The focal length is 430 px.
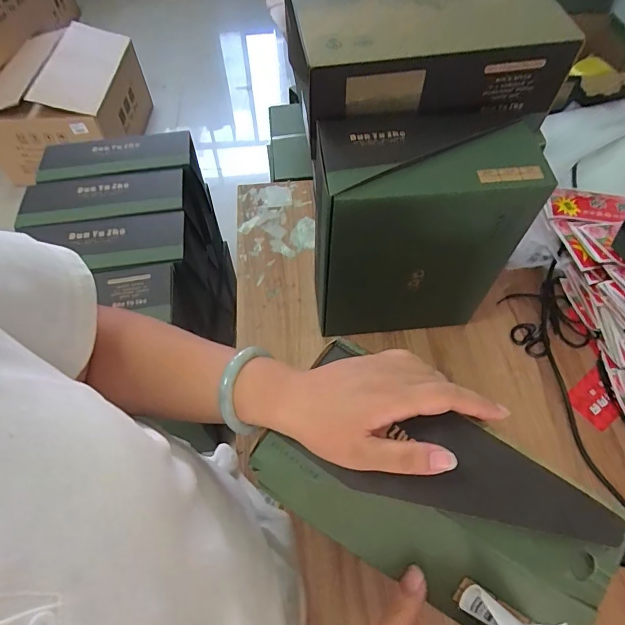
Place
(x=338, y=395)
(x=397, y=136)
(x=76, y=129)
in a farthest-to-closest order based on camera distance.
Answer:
(x=76, y=129) > (x=397, y=136) > (x=338, y=395)

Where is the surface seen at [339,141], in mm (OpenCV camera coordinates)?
(32, -198, 503)

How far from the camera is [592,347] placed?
28.19 inches

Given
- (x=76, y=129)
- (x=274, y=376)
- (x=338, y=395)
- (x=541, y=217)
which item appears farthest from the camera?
(x=76, y=129)

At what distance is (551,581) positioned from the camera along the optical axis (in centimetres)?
29.5

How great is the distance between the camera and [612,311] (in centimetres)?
67.9

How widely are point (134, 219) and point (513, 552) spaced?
33.00 inches

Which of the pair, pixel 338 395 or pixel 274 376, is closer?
pixel 338 395

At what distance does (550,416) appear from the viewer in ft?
2.184

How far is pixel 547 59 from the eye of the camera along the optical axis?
1.682ft

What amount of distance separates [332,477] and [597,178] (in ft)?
2.957

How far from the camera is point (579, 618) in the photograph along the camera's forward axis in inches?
11.44

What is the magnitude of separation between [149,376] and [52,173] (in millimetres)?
815

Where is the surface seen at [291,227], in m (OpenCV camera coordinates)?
(-0.043, -0.175, 0.891)

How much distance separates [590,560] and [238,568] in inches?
9.46

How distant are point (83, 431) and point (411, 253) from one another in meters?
0.447

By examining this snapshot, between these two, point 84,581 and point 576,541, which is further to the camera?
point 576,541

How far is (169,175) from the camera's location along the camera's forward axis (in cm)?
95.2

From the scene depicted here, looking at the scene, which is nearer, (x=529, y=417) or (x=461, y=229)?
(x=461, y=229)

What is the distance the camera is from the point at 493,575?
11.81 inches

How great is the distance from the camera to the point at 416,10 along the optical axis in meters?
0.547

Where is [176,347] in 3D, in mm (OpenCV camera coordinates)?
(-109, 29, 350)

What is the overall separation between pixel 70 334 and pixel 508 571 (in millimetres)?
345
